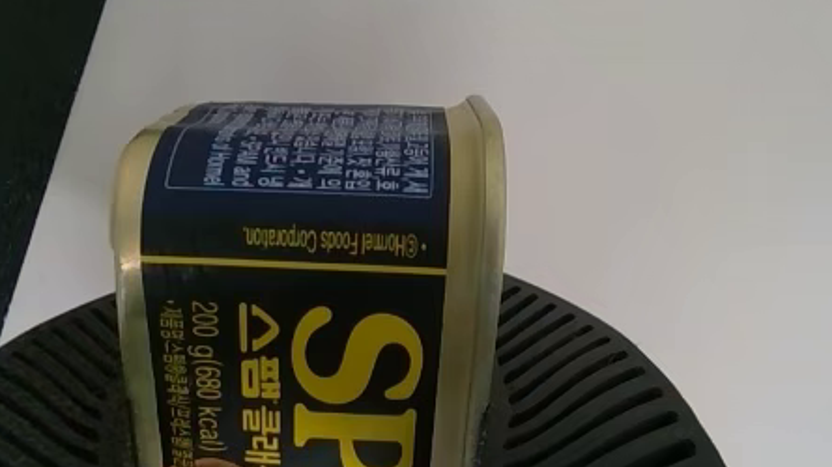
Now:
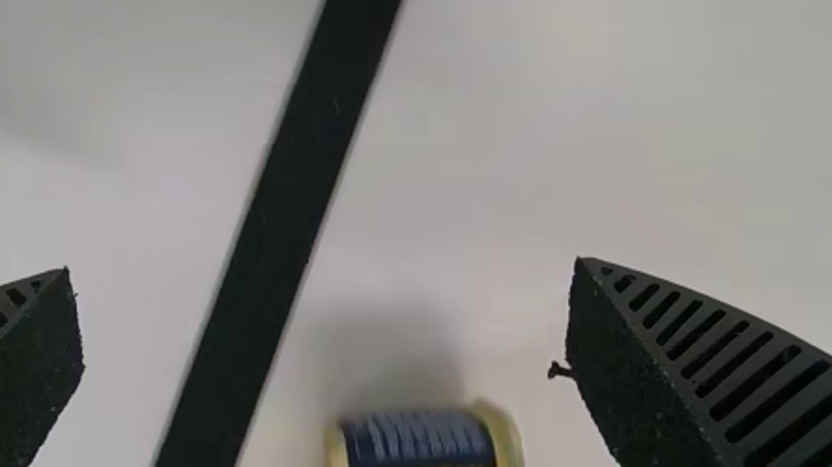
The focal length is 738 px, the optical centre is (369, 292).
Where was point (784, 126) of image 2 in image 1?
out of view
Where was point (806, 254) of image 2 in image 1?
out of view
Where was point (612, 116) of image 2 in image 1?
out of view
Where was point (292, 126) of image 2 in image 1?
out of view
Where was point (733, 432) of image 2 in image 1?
on the gripper
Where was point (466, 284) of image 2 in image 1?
out of view
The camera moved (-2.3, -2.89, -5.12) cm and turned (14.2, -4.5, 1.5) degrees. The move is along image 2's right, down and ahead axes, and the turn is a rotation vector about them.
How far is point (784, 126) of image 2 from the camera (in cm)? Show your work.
Match in image 1: out of view, so can't triangulate
Depth ≈ 26.3 cm
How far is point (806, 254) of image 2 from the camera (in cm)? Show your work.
Match in image 1: out of view, so can't triangulate
Depth ≈ 26.5 cm
